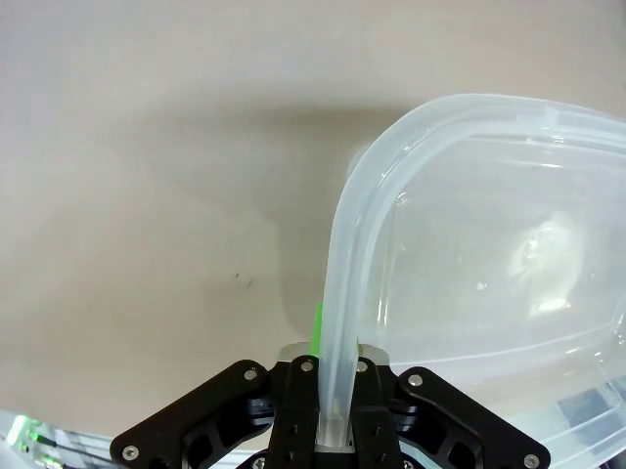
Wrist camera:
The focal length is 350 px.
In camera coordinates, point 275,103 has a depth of 16.0 cm.
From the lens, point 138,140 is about 16.0 cm away.
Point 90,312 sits 19.3 cm from the camera.
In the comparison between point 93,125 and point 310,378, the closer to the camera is point 310,378.
